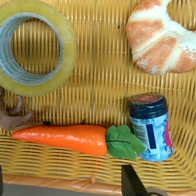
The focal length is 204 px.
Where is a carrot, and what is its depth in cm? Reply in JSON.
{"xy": [64, 138], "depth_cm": 28.5}
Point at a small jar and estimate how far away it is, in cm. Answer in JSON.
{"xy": [150, 127], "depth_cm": 24.7}
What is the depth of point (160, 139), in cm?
25.0
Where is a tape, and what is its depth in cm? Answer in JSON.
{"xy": [66, 51], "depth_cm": 23.0}
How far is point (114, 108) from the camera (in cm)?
29.3
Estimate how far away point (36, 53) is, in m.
0.285
